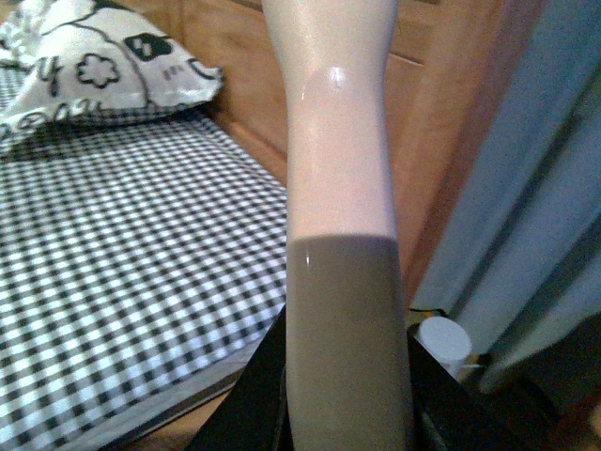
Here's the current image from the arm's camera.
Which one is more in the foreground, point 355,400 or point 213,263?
Point 355,400
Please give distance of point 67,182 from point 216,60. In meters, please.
0.357 m
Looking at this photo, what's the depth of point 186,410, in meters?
0.353 m
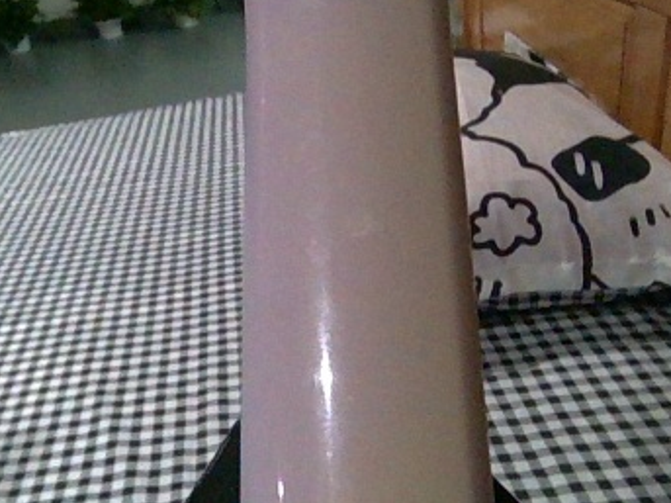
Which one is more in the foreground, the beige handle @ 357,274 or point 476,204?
The beige handle @ 357,274
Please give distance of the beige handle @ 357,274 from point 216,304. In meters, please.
0.840 m
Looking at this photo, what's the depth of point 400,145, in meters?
0.085 m
